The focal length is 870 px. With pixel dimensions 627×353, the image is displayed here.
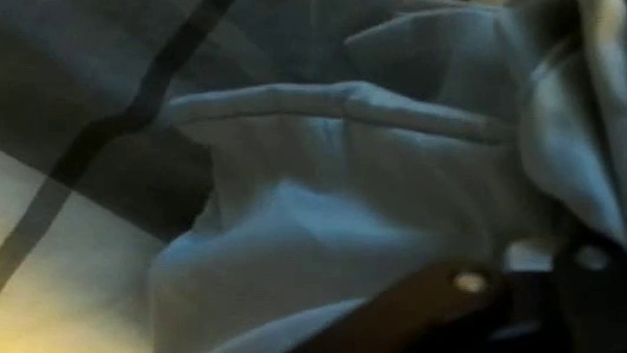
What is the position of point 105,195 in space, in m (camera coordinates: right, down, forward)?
(-0.068, 0.006, 0.304)

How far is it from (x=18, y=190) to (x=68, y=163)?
0.66 inches

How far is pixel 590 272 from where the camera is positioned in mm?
120

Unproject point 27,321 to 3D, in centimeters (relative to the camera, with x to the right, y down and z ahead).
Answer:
(-9.0, 4.6, 30.1)

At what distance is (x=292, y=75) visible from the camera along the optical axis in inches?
12.58

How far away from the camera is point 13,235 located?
291mm

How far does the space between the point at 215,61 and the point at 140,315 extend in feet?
0.308

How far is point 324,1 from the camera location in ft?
1.043

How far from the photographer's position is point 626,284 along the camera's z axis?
11.7 cm

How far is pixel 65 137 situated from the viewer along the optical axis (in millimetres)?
290

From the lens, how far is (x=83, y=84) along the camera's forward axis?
28.5 cm

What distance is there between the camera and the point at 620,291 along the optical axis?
11.4 centimetres

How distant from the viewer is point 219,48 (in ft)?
0.992

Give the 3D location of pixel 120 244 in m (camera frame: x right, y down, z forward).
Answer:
(-0.064, 0.023, 0.312)
